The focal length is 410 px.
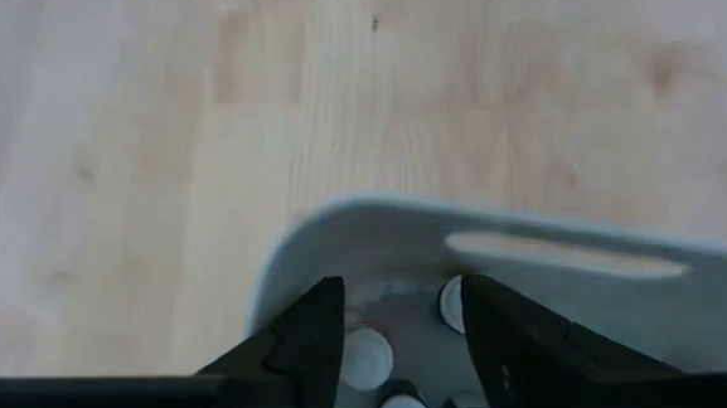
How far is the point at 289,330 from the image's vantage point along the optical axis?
72 millimetres

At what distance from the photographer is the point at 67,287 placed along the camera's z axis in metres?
0.171

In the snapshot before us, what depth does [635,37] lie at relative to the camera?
180 millimetres

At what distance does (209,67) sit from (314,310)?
156 mm

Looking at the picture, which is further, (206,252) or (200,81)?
(200,81)

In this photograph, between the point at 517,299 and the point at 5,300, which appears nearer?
the point at 517,299

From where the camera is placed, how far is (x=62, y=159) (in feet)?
0.616

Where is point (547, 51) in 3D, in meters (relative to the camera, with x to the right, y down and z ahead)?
(0.082, -0.068, 0.182)

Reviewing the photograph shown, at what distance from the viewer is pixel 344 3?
19.8 centimetres

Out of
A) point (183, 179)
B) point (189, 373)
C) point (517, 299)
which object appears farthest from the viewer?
point (183, 179)

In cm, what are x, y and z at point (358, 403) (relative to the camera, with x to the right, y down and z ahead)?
(-0.2, 6.7, 13.4)

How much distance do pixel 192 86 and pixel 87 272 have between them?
0.095 meters

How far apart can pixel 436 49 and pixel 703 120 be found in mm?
114

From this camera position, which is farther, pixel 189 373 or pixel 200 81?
pixel 200 81

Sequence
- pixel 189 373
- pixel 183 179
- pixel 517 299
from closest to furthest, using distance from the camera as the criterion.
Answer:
1. pixel 517 299
2. pixel 189 373
3. pixel 183 179

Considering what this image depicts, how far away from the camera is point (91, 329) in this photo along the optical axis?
0.542 ft

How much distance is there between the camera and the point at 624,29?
7.15 inches

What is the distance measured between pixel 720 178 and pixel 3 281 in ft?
0.989

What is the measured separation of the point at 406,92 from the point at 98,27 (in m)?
0.160

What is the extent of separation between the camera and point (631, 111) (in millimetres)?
171

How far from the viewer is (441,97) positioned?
0.591 ft

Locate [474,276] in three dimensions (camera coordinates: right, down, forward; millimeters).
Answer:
(28, 18, 102)

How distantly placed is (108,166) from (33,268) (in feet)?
0.177
